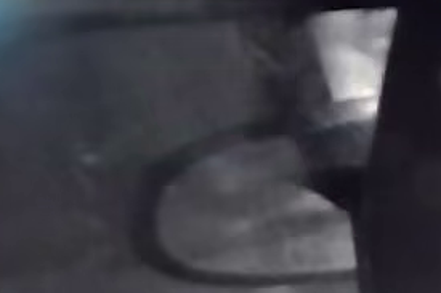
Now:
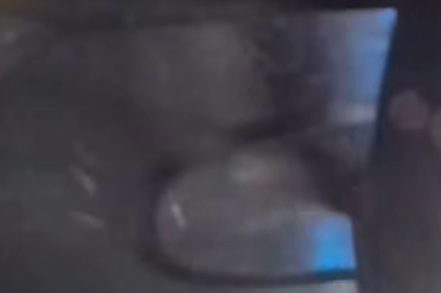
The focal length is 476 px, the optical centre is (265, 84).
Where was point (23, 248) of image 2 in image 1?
moved
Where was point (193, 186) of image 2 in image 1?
moved
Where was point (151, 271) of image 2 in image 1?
moved
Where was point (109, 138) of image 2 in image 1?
moved
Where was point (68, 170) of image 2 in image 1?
moved
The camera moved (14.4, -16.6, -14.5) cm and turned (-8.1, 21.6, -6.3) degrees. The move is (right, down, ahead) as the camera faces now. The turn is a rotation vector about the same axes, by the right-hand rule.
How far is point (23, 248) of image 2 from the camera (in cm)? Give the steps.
Match in image 1: it moved, so can't triangulate
Depth by eye ≈ 6.1 cm
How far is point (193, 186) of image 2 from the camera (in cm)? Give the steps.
Match in image 1: it moved, so can't triangulate
Depth by eye ≈ 6.5 cm
